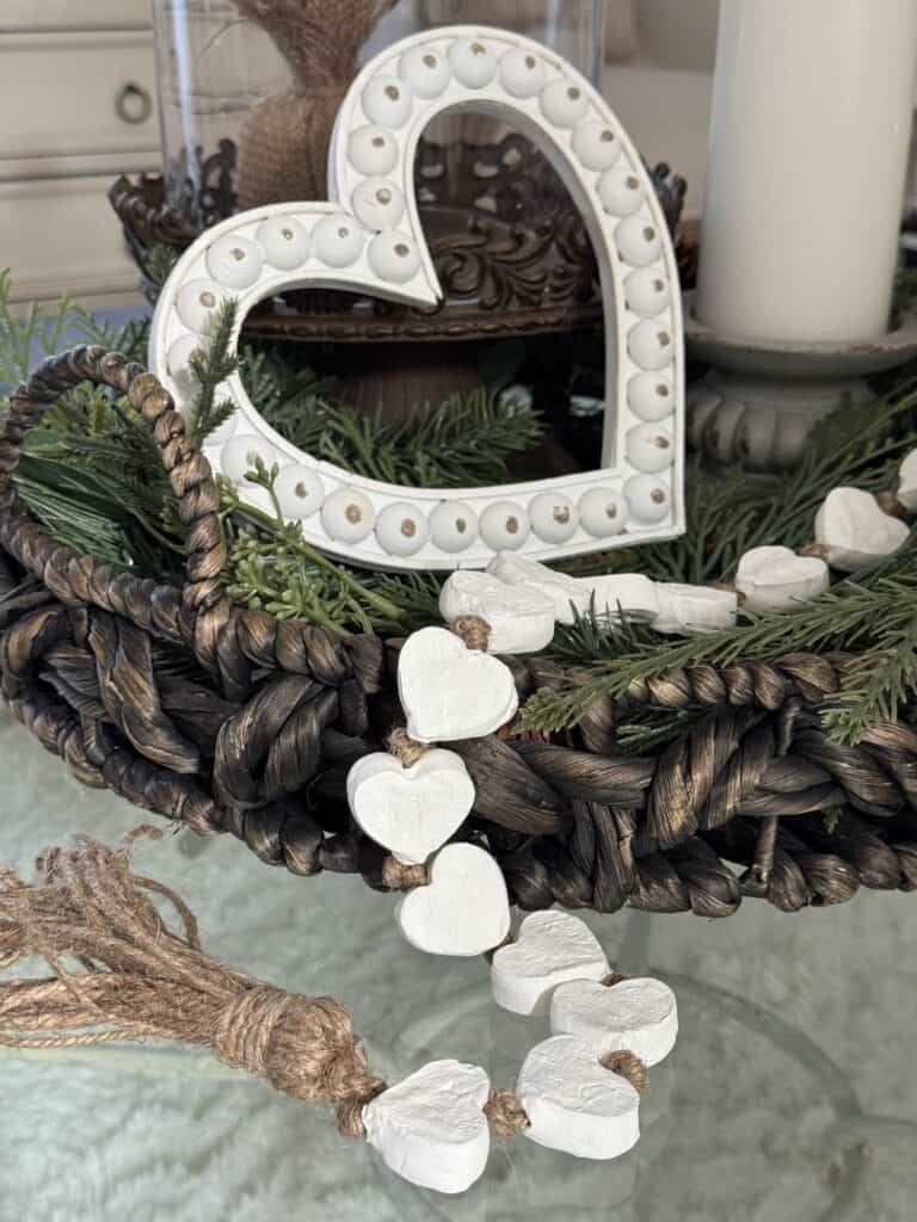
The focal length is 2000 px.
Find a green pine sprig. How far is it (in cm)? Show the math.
Position in the image: (213, 374)
Opposite edges: (199, 444), (229, 298)
Size in pixels = sqrt((229 - 199)^2 + (444 - 298)^2) = 149 px
Physical size ≈ 5.2 cm
Depth = focal length * physical size / size in pixels = 2000 * 5.2 / 149 = 69.8 cm
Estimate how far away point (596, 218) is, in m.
0.813
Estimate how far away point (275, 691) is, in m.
0.641
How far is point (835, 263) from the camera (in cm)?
85.6
